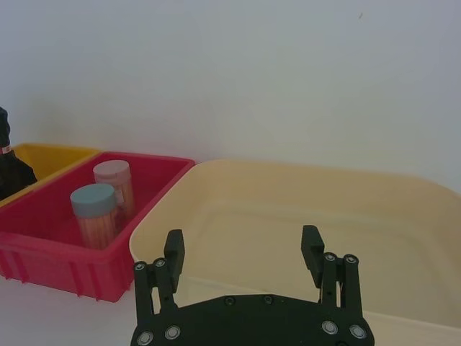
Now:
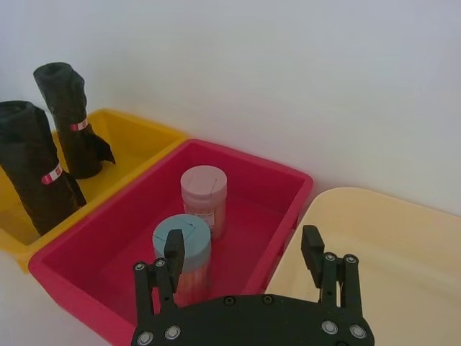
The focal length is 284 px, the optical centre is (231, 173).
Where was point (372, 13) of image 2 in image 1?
[199, 48]
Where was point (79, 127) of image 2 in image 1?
[3, 151]
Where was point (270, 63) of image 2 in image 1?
[150, 86]
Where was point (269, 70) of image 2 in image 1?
[150, 90]
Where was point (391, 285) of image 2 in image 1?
[255, 220]
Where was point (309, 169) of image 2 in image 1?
[191, 157]
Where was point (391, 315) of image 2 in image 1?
[254, 235]
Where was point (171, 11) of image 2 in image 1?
[77, 59]
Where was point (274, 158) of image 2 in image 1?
[167, 154]
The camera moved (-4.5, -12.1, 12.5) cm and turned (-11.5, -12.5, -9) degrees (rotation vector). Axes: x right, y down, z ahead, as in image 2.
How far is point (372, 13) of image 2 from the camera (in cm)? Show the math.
Same point in image 1: (199, 48)
Lens distortion: small
Corrected for the turn = (199, 48) rotated by (11.5, 12.5, 9) degrees = (289, -28)
Disparity in x = 289 - 372 = -83 px
Pixels from centre = 289 - 231 = 58 px
Depth = (focal length * move right - pixels from centre * move ahead) / disparity = (284 * (-4.5) - 58 * 12.5) / (-83) = (-1278 - 725) / (-83) = -2003 / (-83) = 24.1 cm
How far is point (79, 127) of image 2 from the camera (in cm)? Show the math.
Same point in image 1: (3, 151)
Lens distortion: small
Corrected for the turn = (3, 151) rotated by (11.5, 12.5, 9) degrees = (93, 71)
Disparity in y = 71 - 127 = -56 px
Pixels from centre = 71 - 173 = -102 px
Depth = (focal length * move down - pixels from centre * move ahead) / disparity = (284 * (-12.1) - (-102) * 12.5) / (-56) = (-3436.4 - (-1275)) / (-56) = -2161.4 / (-56) = 38.6 cm
